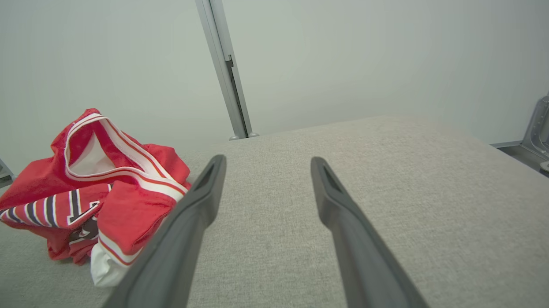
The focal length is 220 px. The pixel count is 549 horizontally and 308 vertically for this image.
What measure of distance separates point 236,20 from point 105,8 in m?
0.358

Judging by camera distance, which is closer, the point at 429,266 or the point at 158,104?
the point at 429,266

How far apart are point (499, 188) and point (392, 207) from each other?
0.122 metres

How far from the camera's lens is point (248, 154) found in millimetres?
370

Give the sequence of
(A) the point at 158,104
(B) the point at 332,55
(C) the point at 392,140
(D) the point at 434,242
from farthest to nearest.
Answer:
(A) the point at 158,104
(B) the point at 332,55
(C) the point at 392,140
(D) the point at 434,242

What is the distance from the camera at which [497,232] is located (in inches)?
7.27

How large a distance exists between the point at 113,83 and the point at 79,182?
583 millimetres

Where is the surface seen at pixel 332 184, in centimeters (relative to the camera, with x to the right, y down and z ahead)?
(2.5, 1.3, 9.2)

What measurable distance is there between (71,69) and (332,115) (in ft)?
2.714

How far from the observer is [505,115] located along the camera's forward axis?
2.297ft

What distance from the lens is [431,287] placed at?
0.522 feet

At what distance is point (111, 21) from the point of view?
565 mm

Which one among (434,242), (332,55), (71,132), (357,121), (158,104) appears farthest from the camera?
(158,104)

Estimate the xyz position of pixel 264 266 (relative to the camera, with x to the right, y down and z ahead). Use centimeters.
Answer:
(-0.9, 10.0, 19.1)

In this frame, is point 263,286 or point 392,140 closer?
point 263,286

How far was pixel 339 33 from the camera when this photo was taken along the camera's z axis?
58.4 centimetres

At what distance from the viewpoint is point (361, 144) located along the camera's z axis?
0.340m

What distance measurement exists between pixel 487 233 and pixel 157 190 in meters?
0.308

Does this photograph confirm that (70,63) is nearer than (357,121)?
No

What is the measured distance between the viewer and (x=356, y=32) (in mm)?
583

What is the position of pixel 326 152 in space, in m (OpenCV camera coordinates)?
(0.079, -0.002, 0.331)

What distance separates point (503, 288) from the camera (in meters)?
0.150

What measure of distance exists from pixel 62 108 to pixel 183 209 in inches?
36.73
